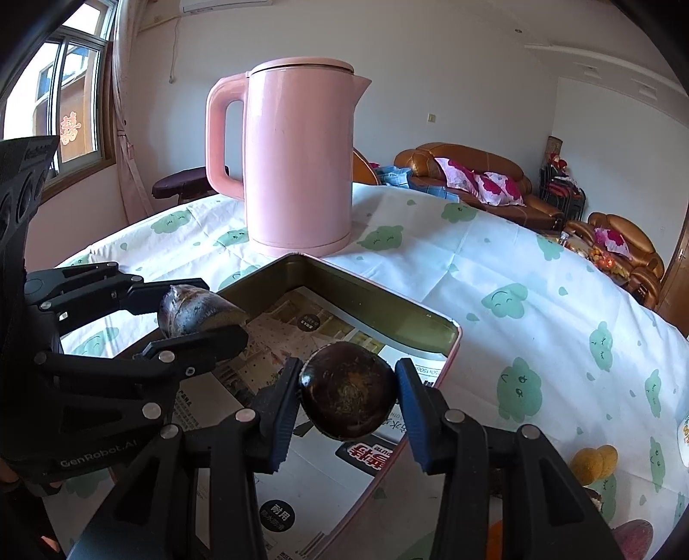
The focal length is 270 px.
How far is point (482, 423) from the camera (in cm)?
14.7
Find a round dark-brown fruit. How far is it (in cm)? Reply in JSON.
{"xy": [348, 402], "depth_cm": 9.6}
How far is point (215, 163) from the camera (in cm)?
27.7
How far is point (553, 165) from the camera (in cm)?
263.2
